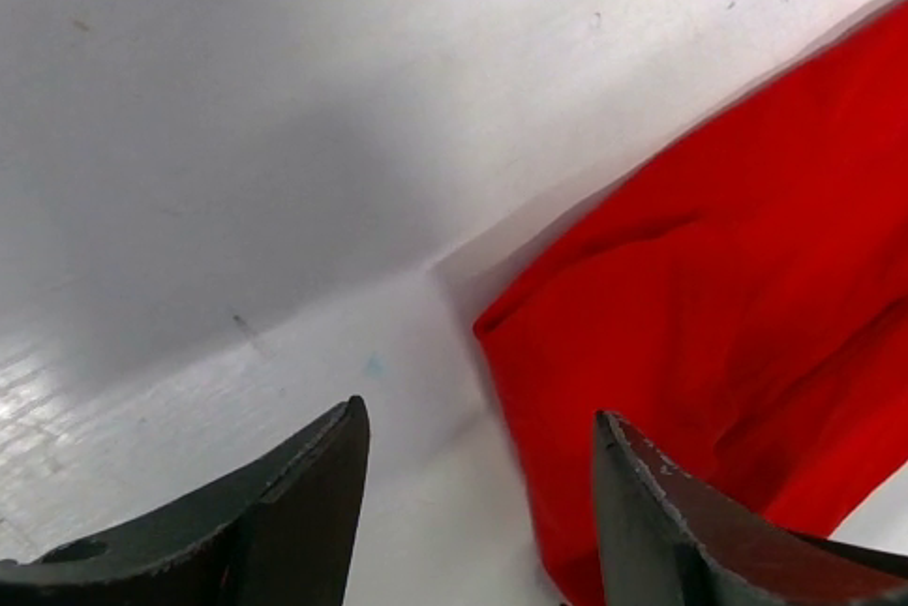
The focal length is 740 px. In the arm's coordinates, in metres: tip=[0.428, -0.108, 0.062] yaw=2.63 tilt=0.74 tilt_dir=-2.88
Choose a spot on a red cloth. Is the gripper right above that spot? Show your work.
Red cloth: at (786, 299)
Going straight down, the gripper lands at: (379, 341)
Offset right in the picture ≈ 0.152 m
Offset up in the picture ≈ -0.014 m, after correcting for the viewing angle (in raw pixels, the point is above the landing spot)
Picture right, in the arm's axes = (cos(yaw), sin(yaw)) = (cos(2.63), sin(2.63)) = (-0.872, 0.490)
Picture up, in the arm's axes = (-sin(yaw), cos(yaw)) = (-0.490, -0.872)
Move = offset right × picture right + offset up × picture up = 0.152 × (-0.872, 0.490) + (-0.014) × (-0.490, -0.872) = (-0.126, 0.087) m
New position = tip + move = (0.428, -0.108) + (-0.126, 0.087) = (0.302, -0.021) m
Length of the move = √((-0.126)² + 0.087²) = 0.153 m
Lined up (within 0.02 m)? 0.153 ≥ 0.02, so no
